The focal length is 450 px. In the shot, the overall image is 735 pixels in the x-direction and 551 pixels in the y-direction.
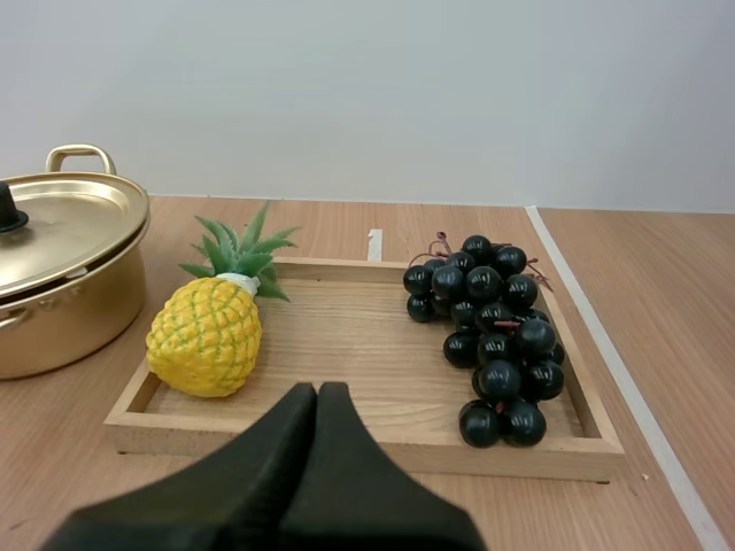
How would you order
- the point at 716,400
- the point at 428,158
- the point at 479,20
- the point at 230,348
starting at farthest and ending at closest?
1. the point at 428,158
2. the point at 479,20
3. the point at 716,400
4. the point at 230,348

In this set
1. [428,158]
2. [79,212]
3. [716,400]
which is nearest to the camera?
[716,400]

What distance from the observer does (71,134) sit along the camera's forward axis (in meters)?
0.454

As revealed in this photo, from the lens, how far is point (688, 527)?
211mm

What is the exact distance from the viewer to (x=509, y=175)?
1.504ft

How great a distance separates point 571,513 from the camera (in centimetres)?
21.5

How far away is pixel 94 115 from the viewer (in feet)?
1.447

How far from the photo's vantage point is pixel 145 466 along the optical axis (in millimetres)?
233

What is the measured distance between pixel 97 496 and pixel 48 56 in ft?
1.317

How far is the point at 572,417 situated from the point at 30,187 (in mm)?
410

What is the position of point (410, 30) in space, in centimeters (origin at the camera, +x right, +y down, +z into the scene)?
(3.5, -21.7, 38.4)

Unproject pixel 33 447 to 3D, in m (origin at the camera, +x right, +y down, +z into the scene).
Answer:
(-0.184, 0.091, 0.241)

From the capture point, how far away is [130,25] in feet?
1.280

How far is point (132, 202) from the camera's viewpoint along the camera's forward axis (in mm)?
311

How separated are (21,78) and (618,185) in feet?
1.971

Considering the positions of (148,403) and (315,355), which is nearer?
(148,403)

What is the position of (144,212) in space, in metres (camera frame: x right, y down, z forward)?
(-0.152, -0.045, 0.297)

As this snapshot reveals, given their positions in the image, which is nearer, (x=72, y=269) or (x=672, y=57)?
(x=72, y=269)

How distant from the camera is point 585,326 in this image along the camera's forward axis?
0.326 metres

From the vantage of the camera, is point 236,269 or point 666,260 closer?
point 236,269

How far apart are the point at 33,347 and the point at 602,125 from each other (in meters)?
0.492

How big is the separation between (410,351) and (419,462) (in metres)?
0.080

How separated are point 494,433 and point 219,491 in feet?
0.579
